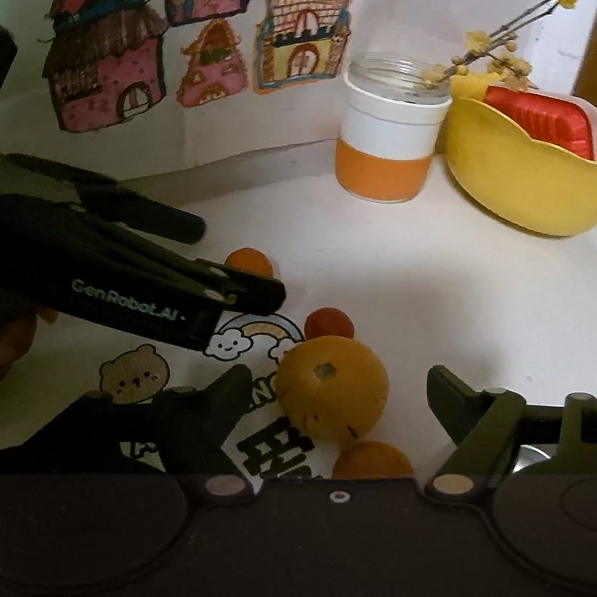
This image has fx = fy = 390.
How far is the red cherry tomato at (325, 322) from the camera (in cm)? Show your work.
True size ≈ 2.5 cm
Edges: (304, 323), (352, 322)
Size in pixels = √((352 - 304)² + (323 - 322)²) = 48 px
Distance = focal length × true size / size in pixels = 390 × 2.5 / 48 = 20.3 cm
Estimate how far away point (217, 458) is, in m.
0.064
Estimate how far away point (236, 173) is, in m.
0.285
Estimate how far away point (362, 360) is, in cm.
15.4
